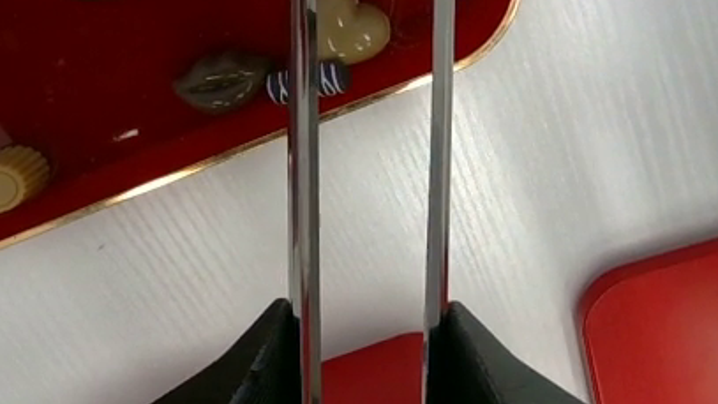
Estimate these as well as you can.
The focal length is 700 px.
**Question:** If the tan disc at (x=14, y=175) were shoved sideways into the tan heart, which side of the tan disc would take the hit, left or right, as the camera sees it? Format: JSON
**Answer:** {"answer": "right"}

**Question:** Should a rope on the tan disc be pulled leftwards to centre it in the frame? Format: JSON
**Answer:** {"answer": "no"}

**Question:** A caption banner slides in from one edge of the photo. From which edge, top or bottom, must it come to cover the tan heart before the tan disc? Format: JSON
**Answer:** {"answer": "top"}

